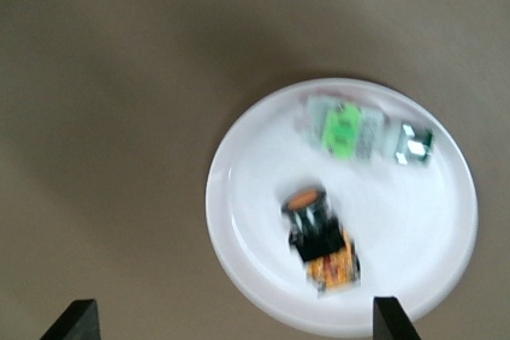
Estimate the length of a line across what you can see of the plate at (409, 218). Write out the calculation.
Real size ≈ 18.7 cm
Edges: (215, 249), (466, 164)
Size in the image = √((466 - 215)² + (249 - 164)²) = 265 px
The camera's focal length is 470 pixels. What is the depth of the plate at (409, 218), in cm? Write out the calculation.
Distance = focal length × real size / size in the image = 470 × 18.7 / 265 = 33.2 cm
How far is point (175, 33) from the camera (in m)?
0.336
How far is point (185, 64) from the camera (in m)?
0.339
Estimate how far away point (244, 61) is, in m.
0.331
